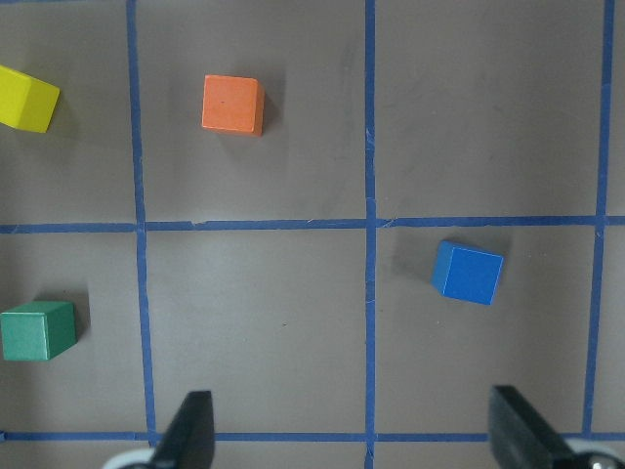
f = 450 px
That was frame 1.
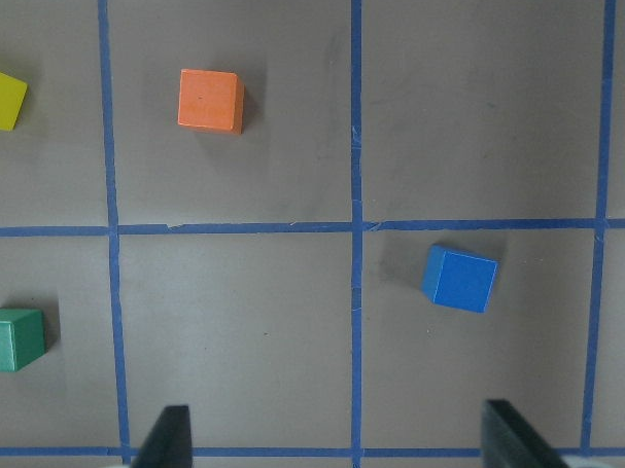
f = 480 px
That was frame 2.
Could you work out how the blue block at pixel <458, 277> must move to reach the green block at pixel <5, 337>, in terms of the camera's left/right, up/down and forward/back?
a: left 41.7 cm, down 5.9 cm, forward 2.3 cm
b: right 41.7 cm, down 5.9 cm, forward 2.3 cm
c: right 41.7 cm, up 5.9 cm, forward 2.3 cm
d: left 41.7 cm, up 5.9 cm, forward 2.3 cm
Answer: a
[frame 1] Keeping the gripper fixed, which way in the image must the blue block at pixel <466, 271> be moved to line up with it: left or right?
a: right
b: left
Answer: b
